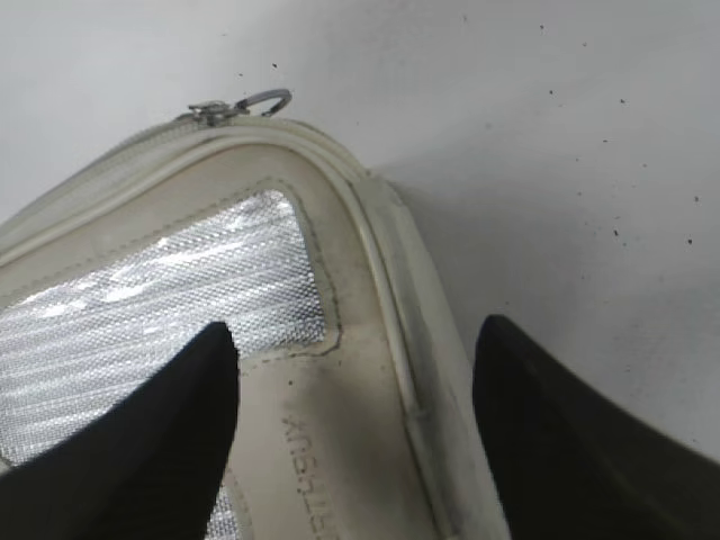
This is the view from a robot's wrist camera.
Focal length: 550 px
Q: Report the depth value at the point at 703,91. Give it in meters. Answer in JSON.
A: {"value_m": 0.230}
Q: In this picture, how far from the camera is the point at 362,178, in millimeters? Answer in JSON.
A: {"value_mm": 144}
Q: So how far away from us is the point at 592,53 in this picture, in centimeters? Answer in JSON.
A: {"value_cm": 23.9}
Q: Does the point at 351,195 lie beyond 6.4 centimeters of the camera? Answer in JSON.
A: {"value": true}
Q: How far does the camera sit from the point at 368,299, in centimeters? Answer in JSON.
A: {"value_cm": 13.6}
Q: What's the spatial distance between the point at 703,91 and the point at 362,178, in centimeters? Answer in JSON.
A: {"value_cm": 17.1}
